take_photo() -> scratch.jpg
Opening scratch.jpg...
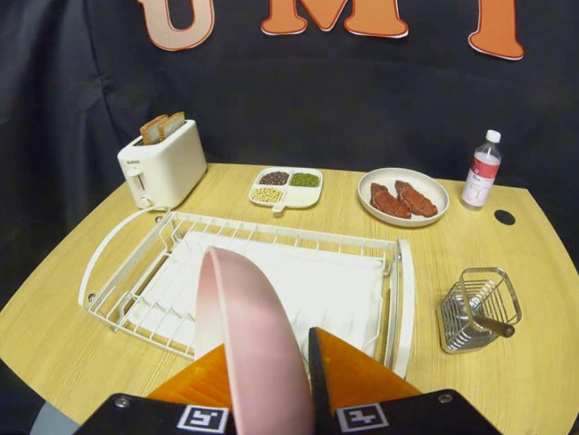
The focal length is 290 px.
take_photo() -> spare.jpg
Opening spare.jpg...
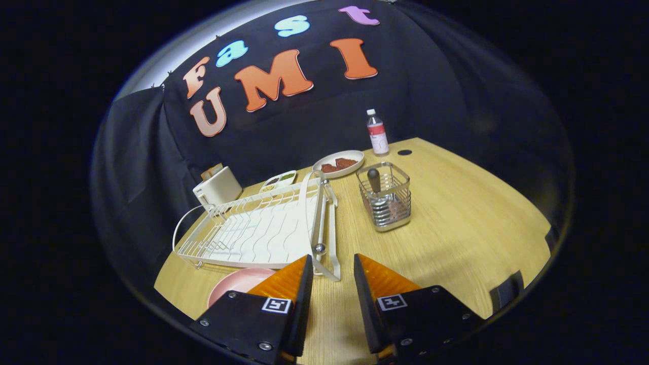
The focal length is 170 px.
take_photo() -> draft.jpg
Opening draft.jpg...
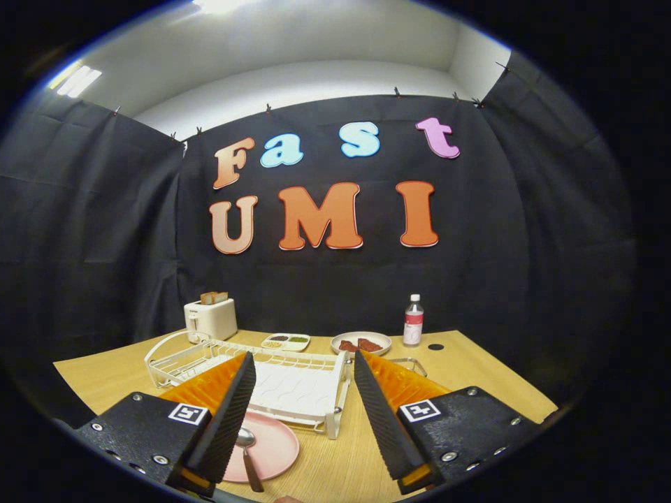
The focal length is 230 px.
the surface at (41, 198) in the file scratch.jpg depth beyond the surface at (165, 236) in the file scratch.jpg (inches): 7.5
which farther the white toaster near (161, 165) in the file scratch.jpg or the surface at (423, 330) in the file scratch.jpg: white toaster near (161, 165) in the file scratch.jpg
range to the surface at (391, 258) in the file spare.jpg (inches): 7.9
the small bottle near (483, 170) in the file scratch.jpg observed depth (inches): 18.7
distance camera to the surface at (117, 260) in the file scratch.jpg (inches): 18.2
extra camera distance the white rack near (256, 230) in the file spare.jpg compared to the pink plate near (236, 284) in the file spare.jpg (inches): 6.3
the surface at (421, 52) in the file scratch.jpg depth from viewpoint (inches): 19.7
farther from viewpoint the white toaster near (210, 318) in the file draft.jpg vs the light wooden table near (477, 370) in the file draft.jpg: white toaster
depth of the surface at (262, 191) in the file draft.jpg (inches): 37.9
